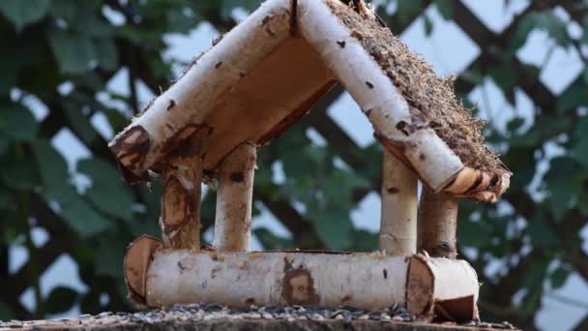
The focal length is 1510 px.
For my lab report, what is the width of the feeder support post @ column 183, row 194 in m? 0.024
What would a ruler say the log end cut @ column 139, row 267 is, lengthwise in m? 0.043
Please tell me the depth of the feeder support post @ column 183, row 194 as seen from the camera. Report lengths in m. 0.967
